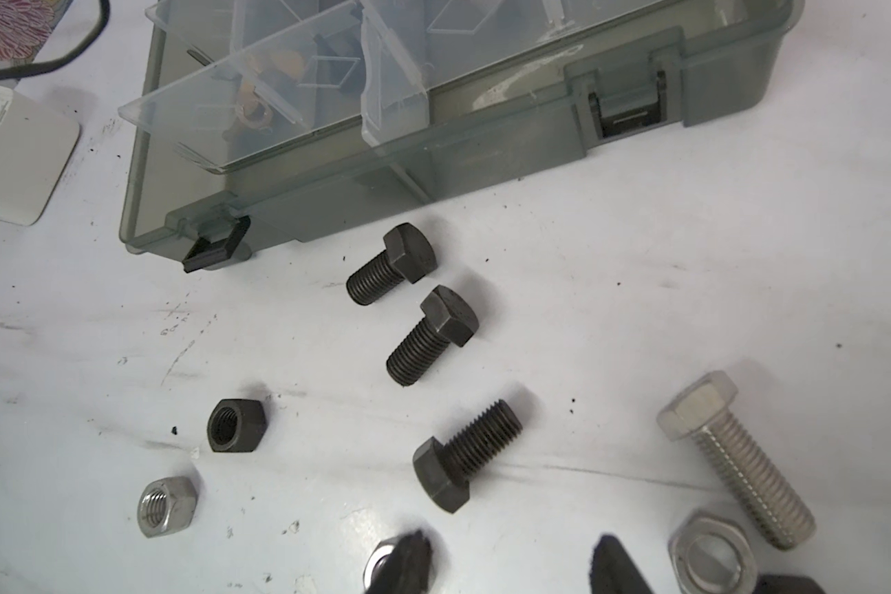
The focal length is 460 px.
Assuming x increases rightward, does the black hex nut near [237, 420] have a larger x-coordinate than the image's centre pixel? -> No
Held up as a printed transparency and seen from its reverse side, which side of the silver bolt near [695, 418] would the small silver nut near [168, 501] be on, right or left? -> Right
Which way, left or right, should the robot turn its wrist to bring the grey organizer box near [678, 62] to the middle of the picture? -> Right
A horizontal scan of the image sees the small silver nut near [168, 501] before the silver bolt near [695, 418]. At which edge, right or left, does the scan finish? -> Right
